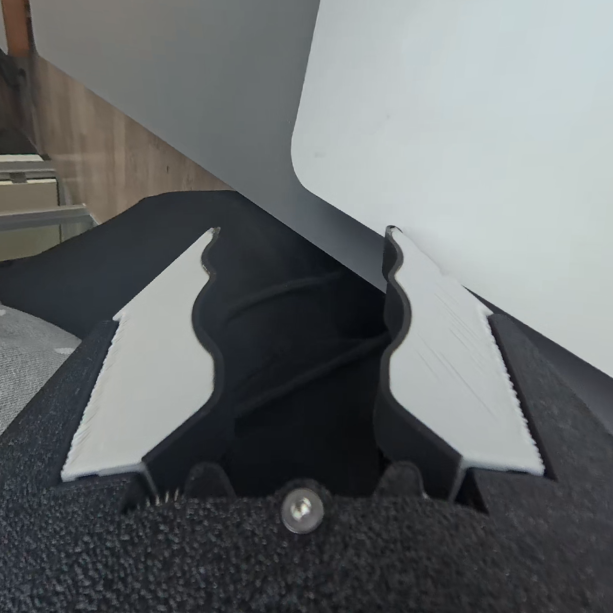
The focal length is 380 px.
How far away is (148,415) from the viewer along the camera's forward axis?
0.233 ft

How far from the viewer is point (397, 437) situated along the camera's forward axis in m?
0.075

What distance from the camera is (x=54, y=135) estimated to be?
10.460ft

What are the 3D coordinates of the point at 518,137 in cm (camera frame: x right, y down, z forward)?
(6.5, -5.3, 11.1)

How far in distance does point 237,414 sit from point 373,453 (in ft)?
0.250

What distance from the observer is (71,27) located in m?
0.446

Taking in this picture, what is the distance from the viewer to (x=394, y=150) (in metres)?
0.142

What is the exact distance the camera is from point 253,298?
22.7 cm

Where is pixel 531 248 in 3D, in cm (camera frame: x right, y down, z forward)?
(7.1, -1.9, 11.8)

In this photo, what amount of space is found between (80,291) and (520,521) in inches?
9.07

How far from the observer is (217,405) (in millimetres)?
73

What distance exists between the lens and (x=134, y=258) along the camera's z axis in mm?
238

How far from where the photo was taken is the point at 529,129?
109mm

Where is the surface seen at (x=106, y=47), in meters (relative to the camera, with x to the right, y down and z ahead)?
(-0.222, -0.288, 0.389)
